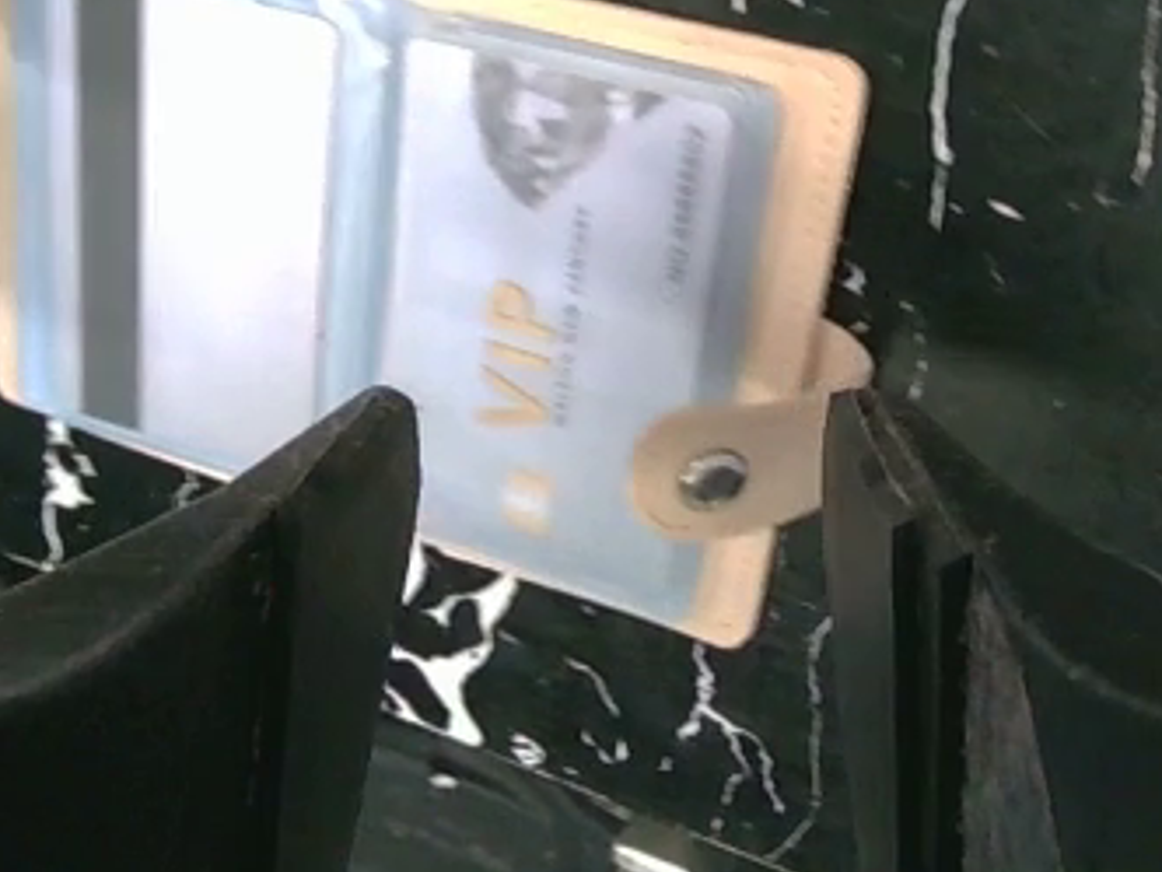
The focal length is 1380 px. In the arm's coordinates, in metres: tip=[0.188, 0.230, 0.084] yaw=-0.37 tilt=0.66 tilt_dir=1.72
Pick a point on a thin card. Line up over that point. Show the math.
Thin card: pixel (561, 211)
Going straight down, the gripper lands at: (778, 250)
Error right in the picture: about -0.034 m
Error up in the picture: about 0.002 m
Picture right, in the arm's axes = (cos(yaw), sin(yaw)) = (cos(-0.37), sin(-0.37)) = (0.932, -0.362)
Picture up, in the arm's axes = (-sin(yaw), cos(yaw)) = (0.362, 0.932)
Move = error right * picture right + error up * picture up = -0.034 * (0.932, -0.362) + 0.002 * (0.362, 0.932) = (-0.031, 0.014) m
New position = tip + move = (0.188, 0.230) + (-0.031, 0.014) = (0.157, 0.244) m
Length of the move = sqrt((-0.031)^2 + 0.014^2) = 0.034 m
Lined up before moving (within 0.02 m)? 0.034 >= 0.02, so no
